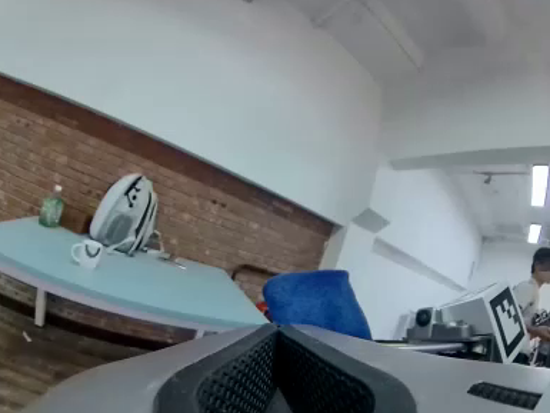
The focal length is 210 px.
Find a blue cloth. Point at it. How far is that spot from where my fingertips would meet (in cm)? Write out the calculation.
Where the fingertips would meet: at (286, 319), depth: about 11.0 cm
Blue cloth: at (300, 299), depth: about 15.5 cm
Ahead = object depth - fingertip depth = 15.5 - 11.0 = 4.5 cm
Right of the fingertips: about 1.4 cm
Down from the fingertips: about 0.5 cm
Distance = sqrt(ahead^2 + right^2 + down^2) = sqrt(4.5^2 + 1.4^2 + 0.5^2) = 4.7 cm
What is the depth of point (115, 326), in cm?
121.3
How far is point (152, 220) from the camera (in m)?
1.15
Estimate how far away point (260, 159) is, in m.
1.48
